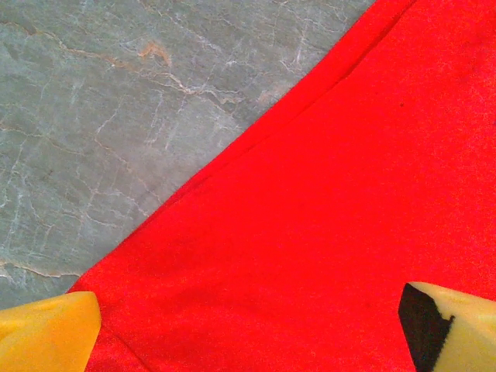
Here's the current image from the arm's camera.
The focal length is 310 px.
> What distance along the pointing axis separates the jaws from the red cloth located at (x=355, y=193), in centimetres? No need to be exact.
10
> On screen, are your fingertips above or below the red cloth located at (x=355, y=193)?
below
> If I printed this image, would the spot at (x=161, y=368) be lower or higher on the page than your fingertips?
lower
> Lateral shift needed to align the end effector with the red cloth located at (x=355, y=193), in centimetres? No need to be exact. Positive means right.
7
